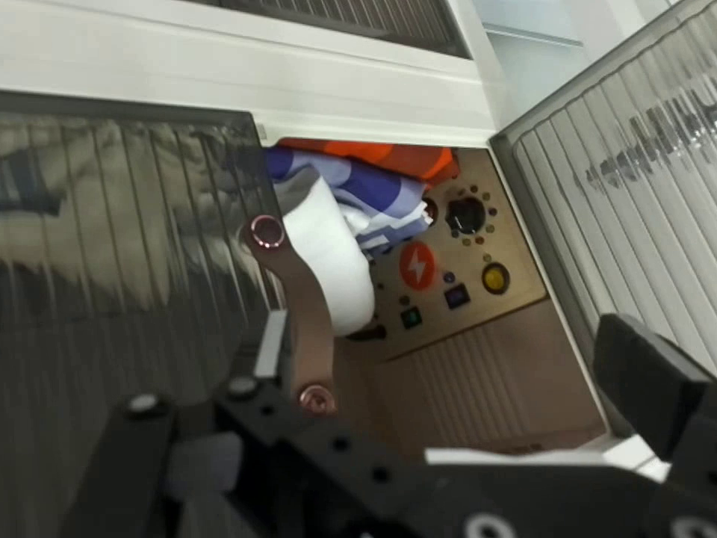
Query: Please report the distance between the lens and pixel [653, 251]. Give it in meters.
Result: around 0.333 m
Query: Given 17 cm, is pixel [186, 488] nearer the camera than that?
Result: yep
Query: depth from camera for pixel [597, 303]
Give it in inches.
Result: around 14.1 in
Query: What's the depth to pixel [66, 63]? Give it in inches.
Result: around 8.2 in
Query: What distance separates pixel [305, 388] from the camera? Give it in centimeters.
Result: around 21.5 cm
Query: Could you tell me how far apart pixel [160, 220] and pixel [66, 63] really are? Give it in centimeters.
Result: around 6.9 cm
